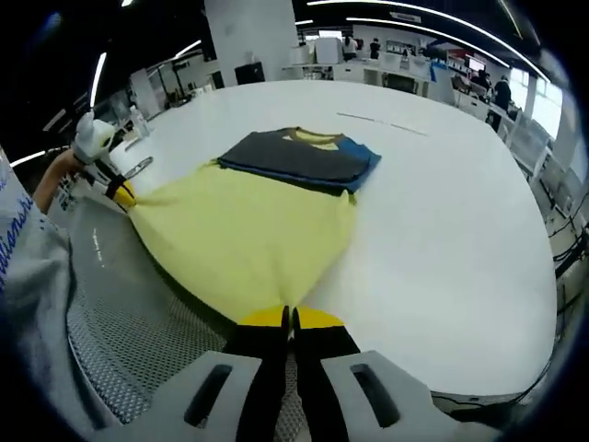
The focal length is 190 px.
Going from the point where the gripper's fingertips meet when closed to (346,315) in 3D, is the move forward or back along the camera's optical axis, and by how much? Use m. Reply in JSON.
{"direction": "forward", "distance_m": 0.056}

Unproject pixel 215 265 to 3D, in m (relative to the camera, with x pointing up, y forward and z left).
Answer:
(-0.051, 0.207, 0.087)

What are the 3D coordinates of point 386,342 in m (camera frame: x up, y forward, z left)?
(-0.125, 0.155, -0.099)

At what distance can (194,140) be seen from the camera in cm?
56.5

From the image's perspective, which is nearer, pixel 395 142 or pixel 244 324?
pixel 244 324

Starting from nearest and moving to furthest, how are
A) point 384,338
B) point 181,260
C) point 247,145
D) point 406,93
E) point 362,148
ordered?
point 384,338, point 181,260, point 362,148, point 247,145, point 406,93

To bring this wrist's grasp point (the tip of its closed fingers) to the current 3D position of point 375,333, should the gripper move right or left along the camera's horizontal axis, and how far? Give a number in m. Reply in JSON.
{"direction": "right", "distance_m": 0.075}

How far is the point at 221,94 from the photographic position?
3.679 feet

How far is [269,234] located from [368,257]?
12.7 cm

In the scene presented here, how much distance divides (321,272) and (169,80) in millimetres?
6667

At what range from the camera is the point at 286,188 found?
0.309m

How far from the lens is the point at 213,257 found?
0.216 meters

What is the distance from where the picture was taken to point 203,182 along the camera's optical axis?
349mm

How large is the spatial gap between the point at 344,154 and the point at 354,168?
65 millimetres

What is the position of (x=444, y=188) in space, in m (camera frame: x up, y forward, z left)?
(0.062, 0.279, -0.286)

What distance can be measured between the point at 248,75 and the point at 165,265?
2.917 metres

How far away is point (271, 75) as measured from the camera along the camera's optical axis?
2.280 metres

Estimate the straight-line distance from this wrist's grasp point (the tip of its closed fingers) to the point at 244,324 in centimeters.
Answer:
5.5

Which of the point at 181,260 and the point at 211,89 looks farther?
the point at 211,89

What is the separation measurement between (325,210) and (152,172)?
53.8 centimetres

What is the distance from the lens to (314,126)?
482 millimetres

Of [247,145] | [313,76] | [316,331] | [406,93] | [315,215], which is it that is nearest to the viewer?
[316,331]

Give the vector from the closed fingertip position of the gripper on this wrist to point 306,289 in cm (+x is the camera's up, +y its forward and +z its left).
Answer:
(-1.5, 6.5, -0.5)

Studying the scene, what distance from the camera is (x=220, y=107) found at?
819mm

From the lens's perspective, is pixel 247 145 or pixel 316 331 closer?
pixel 316 331

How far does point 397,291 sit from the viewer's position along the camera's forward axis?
18.9 cm

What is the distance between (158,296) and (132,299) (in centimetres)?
5.8
